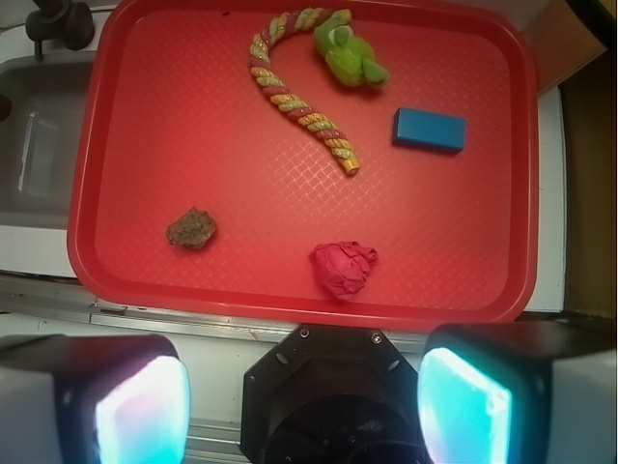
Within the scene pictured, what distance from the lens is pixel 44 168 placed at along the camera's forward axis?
0.297 meters

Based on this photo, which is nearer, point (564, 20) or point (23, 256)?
point (564, 20)

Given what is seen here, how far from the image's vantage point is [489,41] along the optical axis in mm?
295

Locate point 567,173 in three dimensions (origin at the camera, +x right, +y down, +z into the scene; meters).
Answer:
(0.266, -0.061, 0.287)

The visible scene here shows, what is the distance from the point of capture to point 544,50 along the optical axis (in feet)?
0.879

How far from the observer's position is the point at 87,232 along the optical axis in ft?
0.922

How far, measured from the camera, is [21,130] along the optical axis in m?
0.299

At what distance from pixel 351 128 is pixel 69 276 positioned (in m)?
0.299

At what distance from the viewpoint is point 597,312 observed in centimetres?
25.2

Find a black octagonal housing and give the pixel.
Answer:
[333,391]

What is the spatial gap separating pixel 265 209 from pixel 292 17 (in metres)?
0.180

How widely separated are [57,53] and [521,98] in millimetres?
467

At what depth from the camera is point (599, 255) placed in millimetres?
254

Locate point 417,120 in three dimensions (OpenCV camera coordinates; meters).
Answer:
(0.110, -0.104, 0.279)

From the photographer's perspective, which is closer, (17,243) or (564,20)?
(564,20)

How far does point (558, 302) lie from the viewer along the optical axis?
0.921 ft

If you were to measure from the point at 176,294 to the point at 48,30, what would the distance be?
28.3 cm
